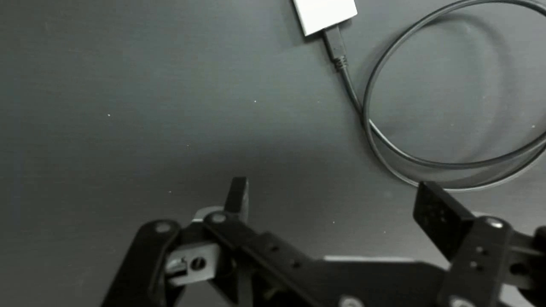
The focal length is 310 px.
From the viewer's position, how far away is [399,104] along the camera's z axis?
0.853 ft

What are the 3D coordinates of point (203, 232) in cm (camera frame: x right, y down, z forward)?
(-2.5, 2.8, 11.2)

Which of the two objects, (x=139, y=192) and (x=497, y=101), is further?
(x=139, y=192)

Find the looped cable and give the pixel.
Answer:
(366,106)

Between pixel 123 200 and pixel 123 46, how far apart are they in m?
0.14

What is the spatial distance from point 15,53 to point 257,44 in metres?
0.20

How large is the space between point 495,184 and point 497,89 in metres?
0.08

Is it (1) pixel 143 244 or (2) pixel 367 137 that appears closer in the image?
(1) pixel 143 244

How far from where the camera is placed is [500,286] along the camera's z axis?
0.08 m

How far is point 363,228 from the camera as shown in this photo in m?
0.30

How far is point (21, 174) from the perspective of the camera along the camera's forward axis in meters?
0.29

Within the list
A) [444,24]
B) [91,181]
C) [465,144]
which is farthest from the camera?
[91,181]

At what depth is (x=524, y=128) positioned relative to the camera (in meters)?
0.26

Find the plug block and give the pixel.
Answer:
(326, 12)

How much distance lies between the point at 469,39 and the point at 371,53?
0.246ft

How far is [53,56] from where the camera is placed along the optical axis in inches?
10.07

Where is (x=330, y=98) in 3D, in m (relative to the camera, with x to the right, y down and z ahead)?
(0.046, -0.047, 0.261)

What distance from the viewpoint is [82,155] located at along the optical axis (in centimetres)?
28.1

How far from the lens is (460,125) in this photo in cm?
26.3
